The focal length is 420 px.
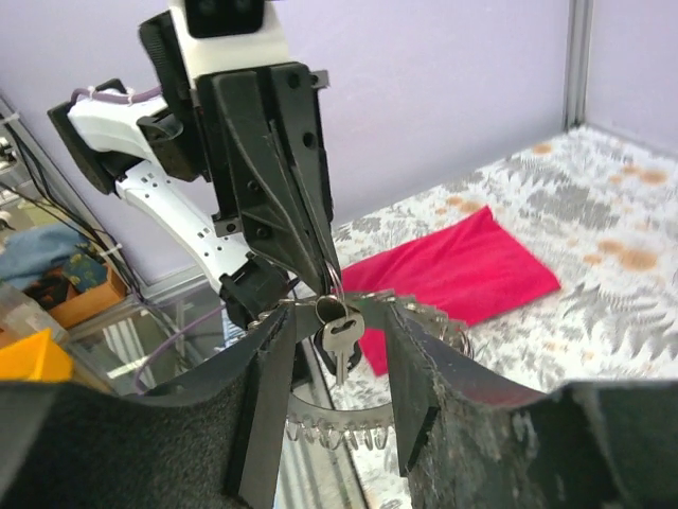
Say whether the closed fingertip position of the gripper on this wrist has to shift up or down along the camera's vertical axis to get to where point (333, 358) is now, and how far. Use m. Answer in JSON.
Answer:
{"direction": "down", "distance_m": 0.033}

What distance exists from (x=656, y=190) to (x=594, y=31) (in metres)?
0.361

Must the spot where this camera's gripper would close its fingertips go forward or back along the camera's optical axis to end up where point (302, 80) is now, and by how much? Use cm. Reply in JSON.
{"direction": "forward", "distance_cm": 7.2}

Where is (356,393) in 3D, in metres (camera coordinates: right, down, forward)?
(0.018, 0.173, 0.533)

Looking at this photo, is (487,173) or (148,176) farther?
(487,173)

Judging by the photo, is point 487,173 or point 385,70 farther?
point 487,173

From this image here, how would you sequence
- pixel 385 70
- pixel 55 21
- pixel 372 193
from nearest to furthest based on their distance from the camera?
pixel 55 21
pixel 385 70
pixel 372 193

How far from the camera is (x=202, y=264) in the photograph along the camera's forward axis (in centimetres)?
53.4

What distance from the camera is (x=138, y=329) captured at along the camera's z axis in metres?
0.765

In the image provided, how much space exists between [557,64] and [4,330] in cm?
118.4

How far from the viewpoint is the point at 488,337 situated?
54.4 centimetres

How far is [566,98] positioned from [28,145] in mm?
1042

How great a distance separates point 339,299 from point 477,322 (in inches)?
16.08

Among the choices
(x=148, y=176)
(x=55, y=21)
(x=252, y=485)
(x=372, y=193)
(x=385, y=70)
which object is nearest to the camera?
(x=252, y=485)

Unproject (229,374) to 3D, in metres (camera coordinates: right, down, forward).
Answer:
(-0.023, 0.023, 0.083)

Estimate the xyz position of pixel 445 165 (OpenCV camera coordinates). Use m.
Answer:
(0.228, -0.207, 0.918)

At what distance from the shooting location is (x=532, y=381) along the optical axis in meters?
0.482

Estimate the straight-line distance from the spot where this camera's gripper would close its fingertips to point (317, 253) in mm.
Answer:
61

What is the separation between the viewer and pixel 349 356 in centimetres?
21.6

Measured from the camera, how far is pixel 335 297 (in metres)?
0.202

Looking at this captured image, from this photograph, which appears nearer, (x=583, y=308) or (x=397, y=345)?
(x=397, y=345)

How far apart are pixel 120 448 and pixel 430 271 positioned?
2.063ft

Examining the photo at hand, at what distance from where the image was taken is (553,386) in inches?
18.53

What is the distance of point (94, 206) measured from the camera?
742 millimetres

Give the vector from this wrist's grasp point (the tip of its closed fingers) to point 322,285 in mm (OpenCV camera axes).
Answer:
(-9, -6, 52)

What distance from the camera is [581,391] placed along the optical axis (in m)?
0.034

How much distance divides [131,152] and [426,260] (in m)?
0.443
